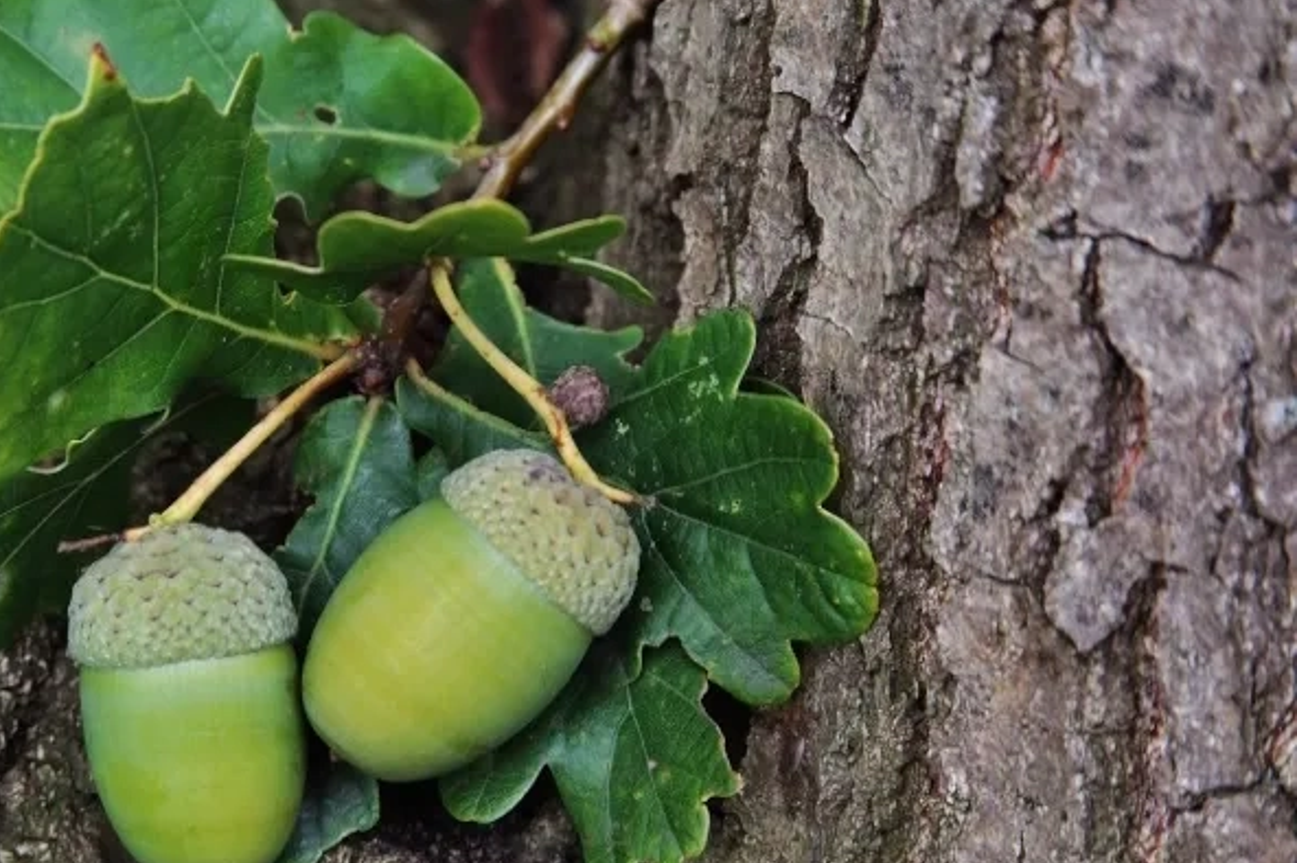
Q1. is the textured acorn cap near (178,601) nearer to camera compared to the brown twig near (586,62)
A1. yes

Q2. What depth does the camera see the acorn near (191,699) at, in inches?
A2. Depth: 6.6 in.

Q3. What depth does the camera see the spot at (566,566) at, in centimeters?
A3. The camera is 16.8 cm from the spot at (566,566).

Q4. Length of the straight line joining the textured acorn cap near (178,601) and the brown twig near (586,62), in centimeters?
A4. Just about 7.2 cm.

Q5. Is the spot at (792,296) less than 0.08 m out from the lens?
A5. no

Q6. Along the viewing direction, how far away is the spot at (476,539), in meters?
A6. 0.168 m, roughly.

